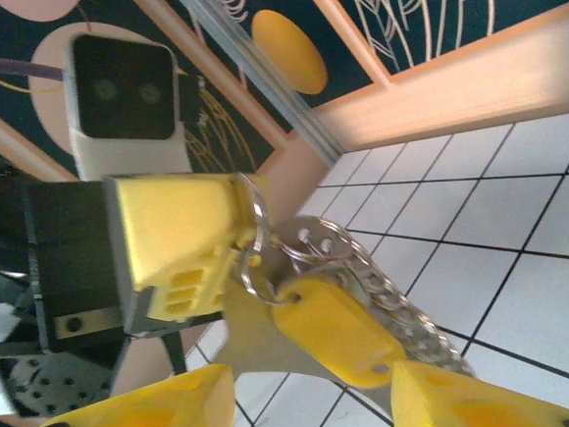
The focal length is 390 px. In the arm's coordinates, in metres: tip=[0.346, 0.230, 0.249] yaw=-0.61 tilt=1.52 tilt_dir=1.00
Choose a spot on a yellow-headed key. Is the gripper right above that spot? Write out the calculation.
Yellow-headed key: at (334, 332)
Spot straight below the gripper: below the picture
Error right in the picture ≈ -0.001 m
Error up in the picture ≈ 0.029 m
Picture right, in the arm's axes = (cos(yaw), sin(yaw)) = (cos(-0.61), sin(-0.61)) = (0.820, -0.573)
Picture up, in the arm's axes = (-sin(yaw), cos(yaw)) = (0.573, 0.820)
Move = error right × picture right + error up × picture up = -0.001 × (0.820, -0.573) + 0.029 × (0.573, 0.820) = (0.016, 0.024) m
New position = tip + move = (0.346, 0.230) + (0.016, 0.024) = (0.362, 0.254) m
Distance to move = √(0.016² + 0.024²) = 0.029 m
Lined up (within 0.02 m)? 0.029 ≥ 0.02, so no
